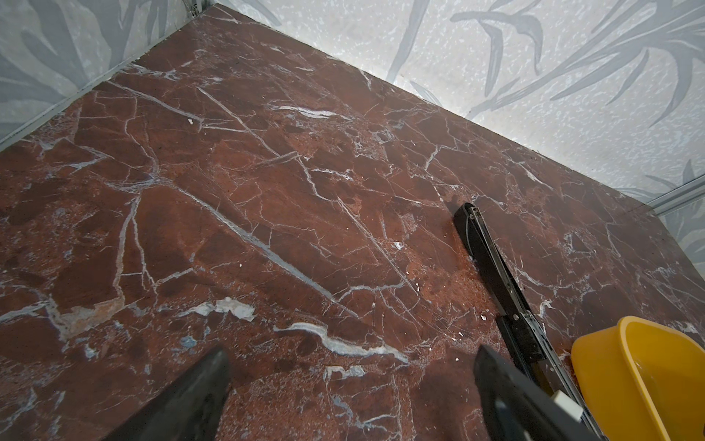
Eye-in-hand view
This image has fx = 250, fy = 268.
To point the jaws dead-on at the yellow tray at pixel (632,412), how much should they move horizontally and vertically in the gripper frame (m)? Round it. Answer in JSON. Count right and down as positive.
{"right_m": 0.27, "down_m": 0.17}
How far in the gripper's pointing direction does the yellow tray at pixel (632,412) lie beyond the fingertips (m)? Round it. Answer in JSON.
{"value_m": 0.07}
